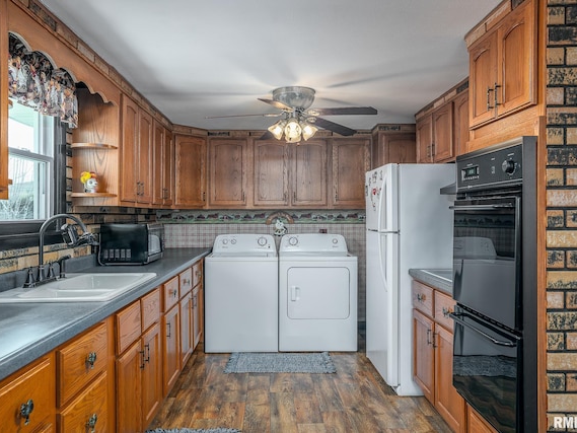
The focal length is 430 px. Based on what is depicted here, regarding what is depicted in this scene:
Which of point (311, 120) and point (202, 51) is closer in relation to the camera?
point (202, 51)

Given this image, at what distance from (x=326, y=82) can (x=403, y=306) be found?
166cm

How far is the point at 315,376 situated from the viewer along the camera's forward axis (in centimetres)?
337

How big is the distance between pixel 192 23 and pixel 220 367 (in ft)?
8.73

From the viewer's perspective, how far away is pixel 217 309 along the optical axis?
3.97 meters

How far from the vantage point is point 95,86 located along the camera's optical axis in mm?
2453

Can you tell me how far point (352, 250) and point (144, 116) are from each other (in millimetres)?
2623

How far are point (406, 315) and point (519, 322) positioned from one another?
139cm

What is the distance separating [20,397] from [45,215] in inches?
64.4

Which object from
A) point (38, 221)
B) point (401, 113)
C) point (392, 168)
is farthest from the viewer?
point (401, 113)

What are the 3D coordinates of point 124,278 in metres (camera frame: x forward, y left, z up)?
(2.53, 0.98, -0.37)

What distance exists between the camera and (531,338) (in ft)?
5.55

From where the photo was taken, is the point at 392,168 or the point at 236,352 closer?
the point at 392,168

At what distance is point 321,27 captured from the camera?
84.7 inches

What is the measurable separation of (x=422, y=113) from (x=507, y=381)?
2589 mm

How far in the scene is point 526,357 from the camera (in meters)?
1.71

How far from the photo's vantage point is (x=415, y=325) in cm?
300

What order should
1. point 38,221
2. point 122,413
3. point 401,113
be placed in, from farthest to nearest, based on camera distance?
point 401,113, point 38,221, point 122,413

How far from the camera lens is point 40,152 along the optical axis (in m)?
2.50

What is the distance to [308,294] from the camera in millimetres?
3994

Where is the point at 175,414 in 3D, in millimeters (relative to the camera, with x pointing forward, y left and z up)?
(2715, 716, -1256)

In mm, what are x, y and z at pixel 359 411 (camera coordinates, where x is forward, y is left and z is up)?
(2796, -458, -1260)

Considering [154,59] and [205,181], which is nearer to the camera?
[154,59]
